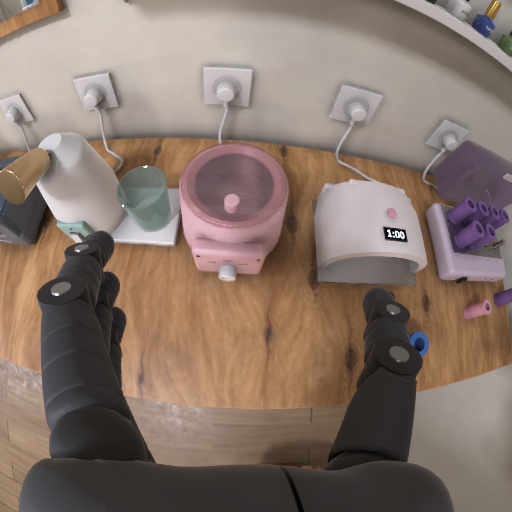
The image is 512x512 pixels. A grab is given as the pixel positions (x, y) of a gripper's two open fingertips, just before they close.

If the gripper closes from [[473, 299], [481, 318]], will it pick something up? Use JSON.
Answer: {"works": true}

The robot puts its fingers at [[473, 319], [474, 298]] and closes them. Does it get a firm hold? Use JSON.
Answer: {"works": true}

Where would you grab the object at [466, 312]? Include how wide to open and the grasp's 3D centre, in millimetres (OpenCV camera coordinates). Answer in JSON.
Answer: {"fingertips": [[474, 299], [478, 322]], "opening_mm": 50, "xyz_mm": [460, 114, 407]}

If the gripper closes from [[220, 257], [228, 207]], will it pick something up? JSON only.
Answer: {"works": false, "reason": "blocked"}

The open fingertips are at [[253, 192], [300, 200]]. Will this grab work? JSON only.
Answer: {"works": true}

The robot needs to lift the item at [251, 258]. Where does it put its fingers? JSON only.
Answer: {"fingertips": [[256, 206], [293, 209]]}

